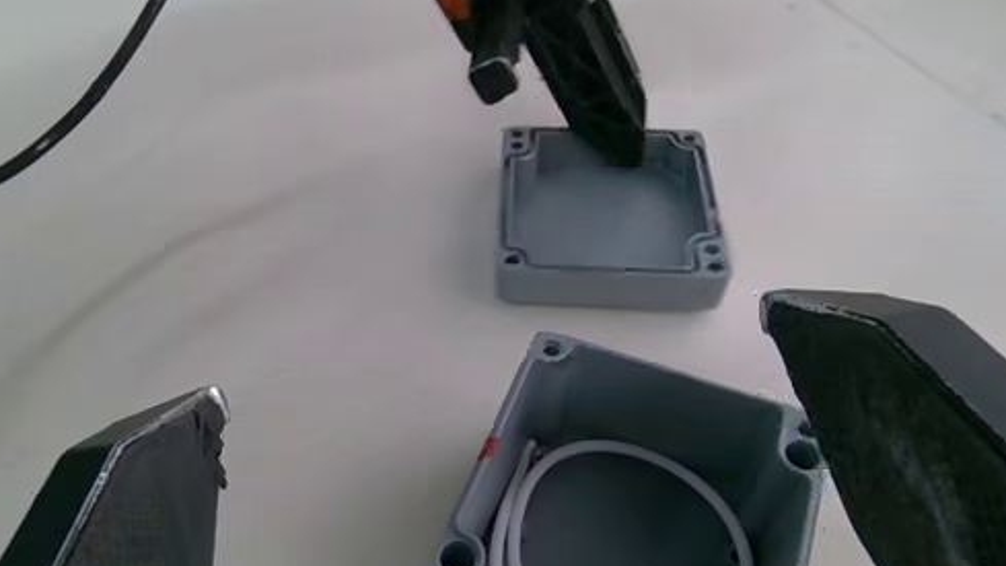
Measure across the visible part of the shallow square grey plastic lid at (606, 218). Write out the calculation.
True size ≈ 6.9 cm
Edge pixels: (501, 216), (719, 221)
Size in the image = sqrt((719 - 501)^2 + (221 - 216)^2) = 218 px
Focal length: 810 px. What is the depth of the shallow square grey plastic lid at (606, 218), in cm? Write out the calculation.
Distance = focal length * true size / size in the image = 810 * 6.9 / 218 = 25.6 cm
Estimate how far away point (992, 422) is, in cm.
6.3
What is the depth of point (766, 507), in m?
0.184
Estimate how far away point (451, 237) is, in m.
0.259
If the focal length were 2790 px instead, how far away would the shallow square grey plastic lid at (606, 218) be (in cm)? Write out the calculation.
Distance = focal length * true size / size in the image = 2790 * 6.9 / 218 = 88.3 cm
